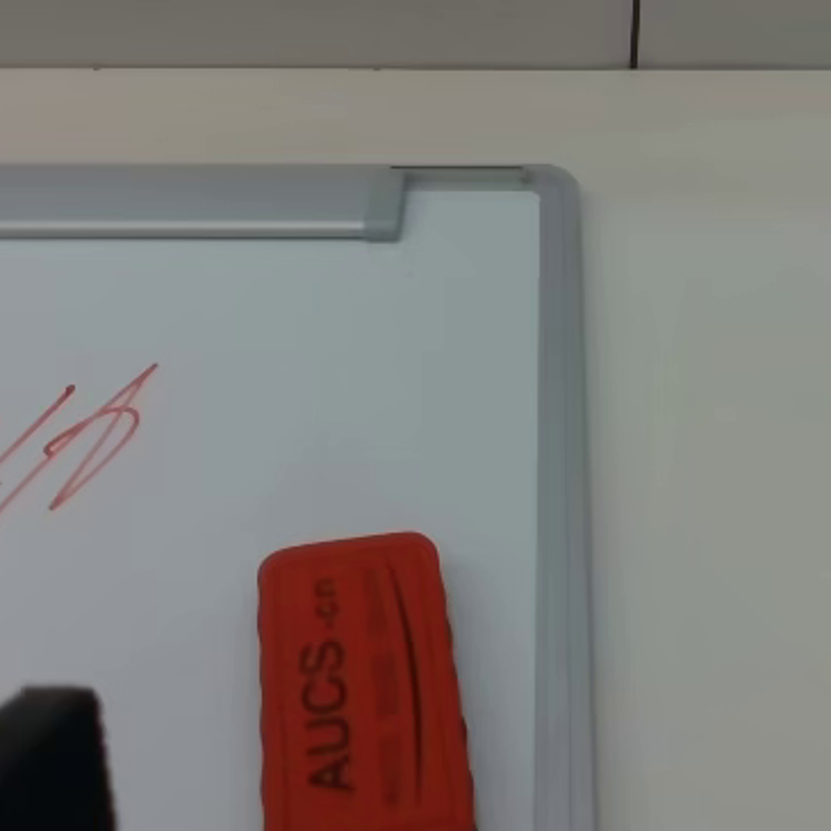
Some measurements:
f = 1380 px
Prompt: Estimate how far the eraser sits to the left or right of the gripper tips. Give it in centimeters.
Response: left 5.2

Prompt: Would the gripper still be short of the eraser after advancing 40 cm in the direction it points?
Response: nope

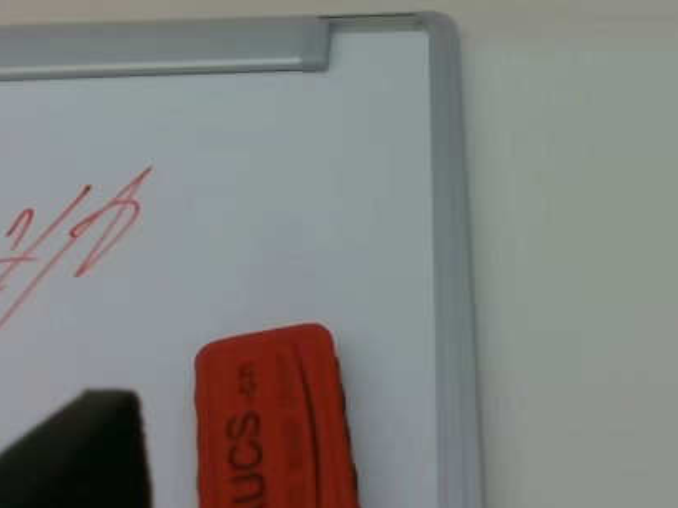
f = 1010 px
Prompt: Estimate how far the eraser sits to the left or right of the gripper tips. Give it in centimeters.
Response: left 7.1

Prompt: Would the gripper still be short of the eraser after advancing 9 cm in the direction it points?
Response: yep

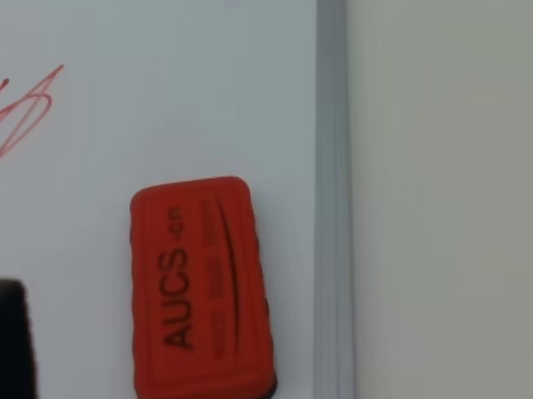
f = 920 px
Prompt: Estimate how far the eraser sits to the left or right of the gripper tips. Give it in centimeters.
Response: left 5.2

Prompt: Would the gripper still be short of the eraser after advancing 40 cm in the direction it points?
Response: nope

